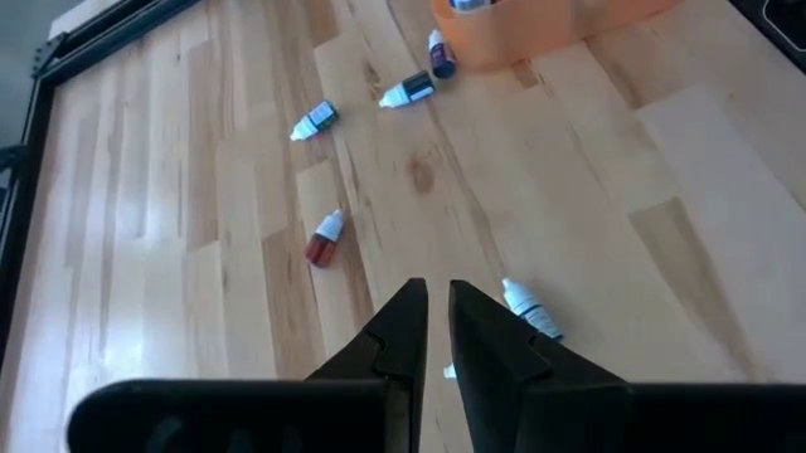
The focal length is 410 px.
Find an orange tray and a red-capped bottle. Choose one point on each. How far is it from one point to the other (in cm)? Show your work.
Orange tray: at (516, 29), depth: about 29.6 cm
Red-capped bottle: at (320, 249), depth: about 31.0 cm
Offset across the image: about 21.7 cm
Depth offset = 31.0 - 29.6 = 1.4 cm
Distance = sqrt(offset across the image^2 + depth offset^2) = sqrt(21.7^2 + 1.4^2) = 21.7 cm
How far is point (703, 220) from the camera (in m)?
0.24
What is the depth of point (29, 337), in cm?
41.1
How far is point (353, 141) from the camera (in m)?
0.36
